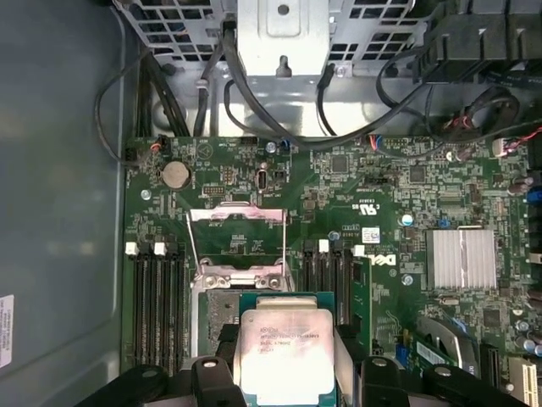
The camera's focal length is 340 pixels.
how wide would u say the finned silver heatsink @ 461,259 is
Roughly is fine.
Approx. 48mm.
Let me check the distance from the cpu @ 283,352 to the finned silver heatsink @ 461,259. Roughly is fine.
Approx. 156mm.
How far into the scene is the cpu @ 283,352, counting from the camera? Roughly is fine.
Approx. 154mm.
